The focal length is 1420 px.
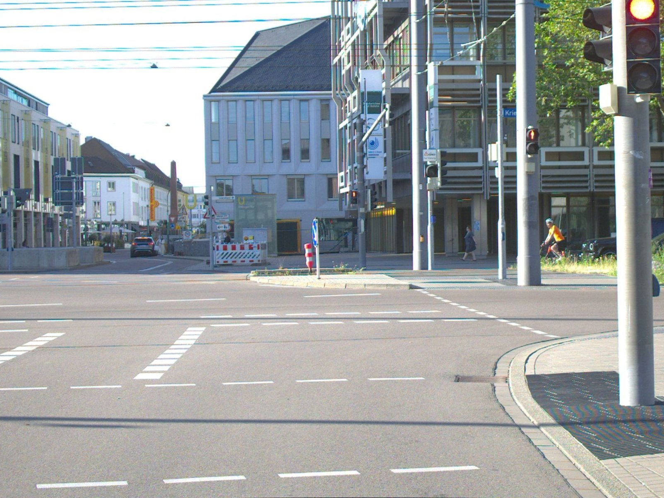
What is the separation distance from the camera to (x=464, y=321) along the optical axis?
69.5 ft

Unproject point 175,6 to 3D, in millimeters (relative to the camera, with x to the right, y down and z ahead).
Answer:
(-3767, -5790, 34192)

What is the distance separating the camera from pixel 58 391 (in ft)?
41.6

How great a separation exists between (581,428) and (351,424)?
1.70 m

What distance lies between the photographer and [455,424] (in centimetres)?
1073

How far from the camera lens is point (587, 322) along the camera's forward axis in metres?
21.1

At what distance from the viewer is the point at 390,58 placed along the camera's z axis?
69.3 meters

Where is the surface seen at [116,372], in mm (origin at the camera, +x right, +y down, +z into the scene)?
(-2170, 1231, 14344)

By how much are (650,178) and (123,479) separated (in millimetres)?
61229

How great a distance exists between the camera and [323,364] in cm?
1487

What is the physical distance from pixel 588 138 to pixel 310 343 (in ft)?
169

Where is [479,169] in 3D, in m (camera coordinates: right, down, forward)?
(6.79, -3.66, 65.63)

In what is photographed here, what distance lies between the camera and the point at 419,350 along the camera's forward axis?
16.6 m

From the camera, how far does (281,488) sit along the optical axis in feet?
26.9

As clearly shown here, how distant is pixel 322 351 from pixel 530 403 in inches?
192

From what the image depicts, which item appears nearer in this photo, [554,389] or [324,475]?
[324,475]

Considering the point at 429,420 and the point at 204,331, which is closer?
the point at 429,420

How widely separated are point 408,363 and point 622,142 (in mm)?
49317

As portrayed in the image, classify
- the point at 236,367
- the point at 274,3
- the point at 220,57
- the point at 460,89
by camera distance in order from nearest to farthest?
the point at 236,367 < the point at 274,3 < the point at 220,57 < the point at 460,89

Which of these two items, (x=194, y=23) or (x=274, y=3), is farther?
(x=194, y=23)

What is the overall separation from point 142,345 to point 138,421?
6.98 meters

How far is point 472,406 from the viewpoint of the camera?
1172 centimetres

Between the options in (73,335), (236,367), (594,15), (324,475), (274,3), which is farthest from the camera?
(594,15)
